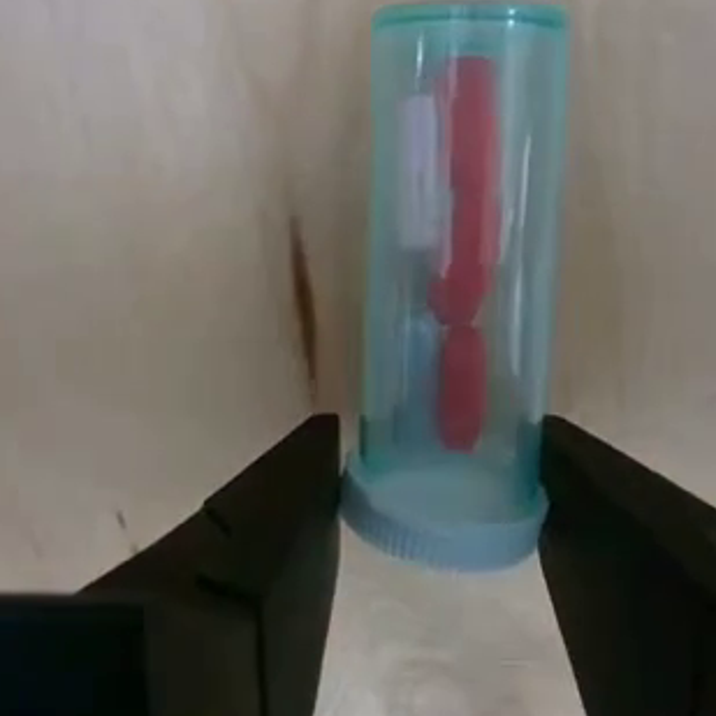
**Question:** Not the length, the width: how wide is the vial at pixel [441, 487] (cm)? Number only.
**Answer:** 2.5

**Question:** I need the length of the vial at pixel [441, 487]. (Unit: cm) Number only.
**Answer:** 6.9

